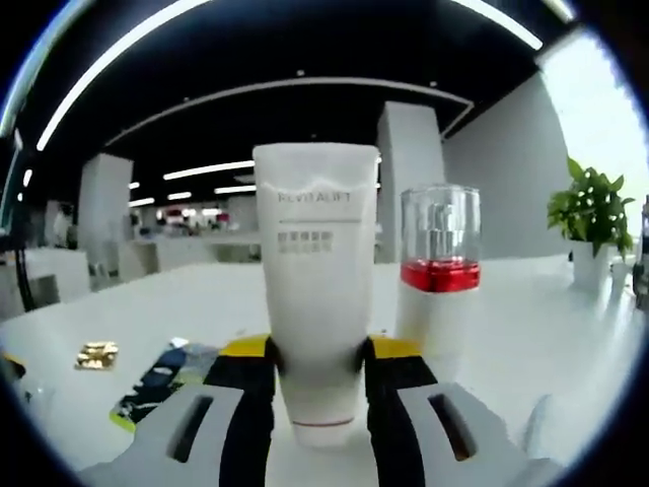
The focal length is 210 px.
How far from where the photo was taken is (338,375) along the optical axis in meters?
0.090

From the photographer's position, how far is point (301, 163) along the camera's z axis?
8.0 cm

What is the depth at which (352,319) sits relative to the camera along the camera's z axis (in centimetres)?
8.9

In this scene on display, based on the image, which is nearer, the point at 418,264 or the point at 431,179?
the point at 418,264

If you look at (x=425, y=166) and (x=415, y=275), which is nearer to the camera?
(x=415, y=275)

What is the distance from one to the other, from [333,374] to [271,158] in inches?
3.96

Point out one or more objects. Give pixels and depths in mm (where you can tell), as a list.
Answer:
- white table (527, 304)
- pump bottle (440, 274): 85 mm

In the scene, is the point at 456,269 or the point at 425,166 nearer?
the point at 456,269

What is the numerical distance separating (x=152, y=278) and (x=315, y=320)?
0.711 meters

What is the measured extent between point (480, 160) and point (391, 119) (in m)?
1.231

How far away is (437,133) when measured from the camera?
2192 millimetres

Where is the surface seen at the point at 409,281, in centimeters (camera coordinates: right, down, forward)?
(4.3, 1.9, 9.9)

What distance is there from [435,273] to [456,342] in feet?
0.124

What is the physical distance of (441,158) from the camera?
2.194m

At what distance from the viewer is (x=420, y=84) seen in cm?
187.6

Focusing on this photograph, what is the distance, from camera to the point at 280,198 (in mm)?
81

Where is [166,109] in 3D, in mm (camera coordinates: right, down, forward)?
(-2252, -1945, 2057)

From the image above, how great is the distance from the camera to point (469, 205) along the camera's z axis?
8.6 cm
